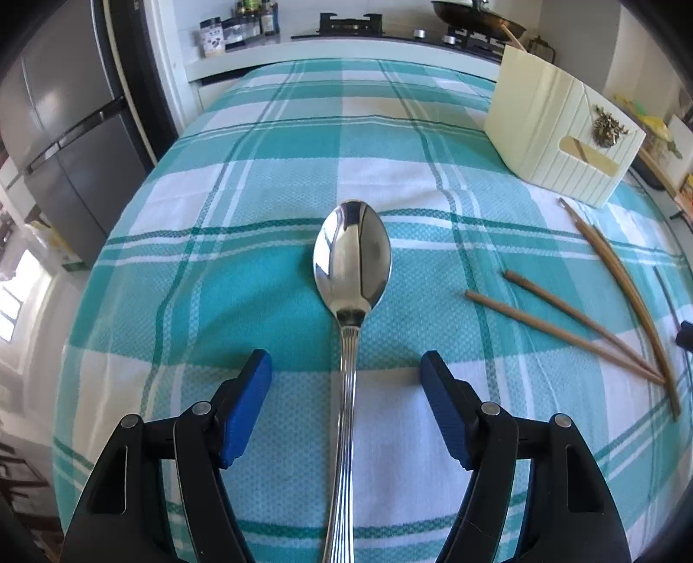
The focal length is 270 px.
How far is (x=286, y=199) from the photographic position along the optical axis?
0.177 metres

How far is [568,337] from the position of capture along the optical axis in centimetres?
12.1

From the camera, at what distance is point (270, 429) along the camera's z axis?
10.3 cm

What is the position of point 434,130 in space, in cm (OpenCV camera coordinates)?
(9.9, -17.1, 24.4)

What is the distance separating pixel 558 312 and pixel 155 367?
244 mm

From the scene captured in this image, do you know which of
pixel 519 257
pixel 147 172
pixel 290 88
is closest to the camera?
pixel 519 257

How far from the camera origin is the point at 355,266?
132mm

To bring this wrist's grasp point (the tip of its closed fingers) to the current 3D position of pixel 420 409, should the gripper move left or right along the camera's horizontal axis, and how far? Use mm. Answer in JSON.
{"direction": "right", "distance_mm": 35}

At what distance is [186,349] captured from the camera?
120 millimetres

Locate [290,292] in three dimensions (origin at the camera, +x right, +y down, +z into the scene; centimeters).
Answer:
(-2.8, 0.3, 13.9)

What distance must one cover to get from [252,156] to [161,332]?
16.7 centimetres

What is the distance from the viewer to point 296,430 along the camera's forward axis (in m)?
0.104

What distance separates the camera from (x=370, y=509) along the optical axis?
0.084m

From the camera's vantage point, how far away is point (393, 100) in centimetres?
29.1

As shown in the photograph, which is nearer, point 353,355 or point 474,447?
point 474,447

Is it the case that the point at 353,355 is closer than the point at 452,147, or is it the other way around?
the point at 353,355

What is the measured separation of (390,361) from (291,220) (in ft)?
0.348

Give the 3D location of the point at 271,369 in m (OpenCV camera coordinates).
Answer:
(-0.033, 0.038, 0.116)

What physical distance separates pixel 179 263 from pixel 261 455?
125mm

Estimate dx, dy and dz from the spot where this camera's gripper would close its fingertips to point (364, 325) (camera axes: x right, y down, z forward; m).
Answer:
(0.010, -0.016, 0.000)

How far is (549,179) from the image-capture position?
7.55 inches

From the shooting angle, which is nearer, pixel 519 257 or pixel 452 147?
pixel 519 257

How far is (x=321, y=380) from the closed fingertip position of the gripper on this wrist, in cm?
1.9

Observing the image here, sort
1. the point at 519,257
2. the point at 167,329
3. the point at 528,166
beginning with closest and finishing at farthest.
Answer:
the point at 167,329 → the point at 519,257 → the point at 528,166

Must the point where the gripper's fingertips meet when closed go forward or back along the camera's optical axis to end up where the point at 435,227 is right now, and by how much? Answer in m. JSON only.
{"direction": "forward", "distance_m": 0.033}

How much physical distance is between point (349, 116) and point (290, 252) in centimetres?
20.3

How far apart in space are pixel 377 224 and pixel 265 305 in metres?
0.073
